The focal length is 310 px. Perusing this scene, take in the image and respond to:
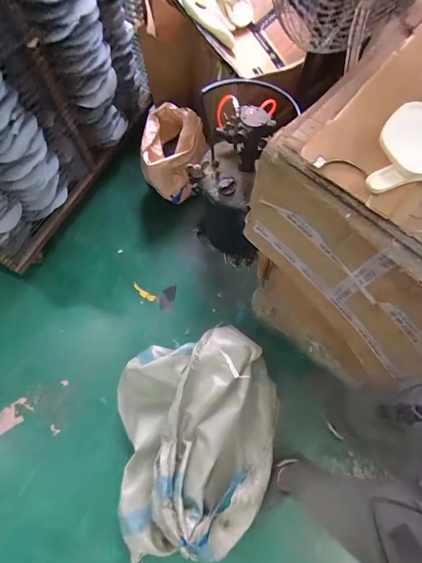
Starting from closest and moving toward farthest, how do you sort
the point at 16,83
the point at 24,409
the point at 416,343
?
1. the point at 416,343
2. the point at 16,83
3. the point at 24,409

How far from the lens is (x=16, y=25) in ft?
3.202

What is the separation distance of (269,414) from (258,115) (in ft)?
3.345

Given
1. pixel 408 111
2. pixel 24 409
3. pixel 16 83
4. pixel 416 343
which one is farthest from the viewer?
pixel 24 409

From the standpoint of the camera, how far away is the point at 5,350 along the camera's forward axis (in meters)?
1.322

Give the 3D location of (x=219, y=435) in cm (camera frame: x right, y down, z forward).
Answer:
(2.8, 50.4, 100.7)

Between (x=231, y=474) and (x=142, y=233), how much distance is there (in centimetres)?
111.2

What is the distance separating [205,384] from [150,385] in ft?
0.710

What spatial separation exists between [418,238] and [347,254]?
155mm

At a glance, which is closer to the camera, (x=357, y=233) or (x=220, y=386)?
(x=357, y=233)

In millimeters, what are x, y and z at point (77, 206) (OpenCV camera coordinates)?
(-711, -399, 1636)

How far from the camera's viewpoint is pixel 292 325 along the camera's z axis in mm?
1339

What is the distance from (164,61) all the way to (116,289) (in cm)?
100.4

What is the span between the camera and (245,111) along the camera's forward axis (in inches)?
37.20

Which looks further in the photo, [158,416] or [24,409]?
[24,409]

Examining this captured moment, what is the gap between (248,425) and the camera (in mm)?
1112

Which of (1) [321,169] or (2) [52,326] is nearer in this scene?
(1) [321,169]

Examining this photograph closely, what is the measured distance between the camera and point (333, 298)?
93.4 centimetres

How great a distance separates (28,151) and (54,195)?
0.236 metres

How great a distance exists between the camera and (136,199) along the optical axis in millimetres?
1762

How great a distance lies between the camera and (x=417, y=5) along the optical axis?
2.806ft

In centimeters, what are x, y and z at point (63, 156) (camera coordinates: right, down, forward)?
(-62.8, -53.2, 130.8)

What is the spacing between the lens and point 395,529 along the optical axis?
17.83 inches
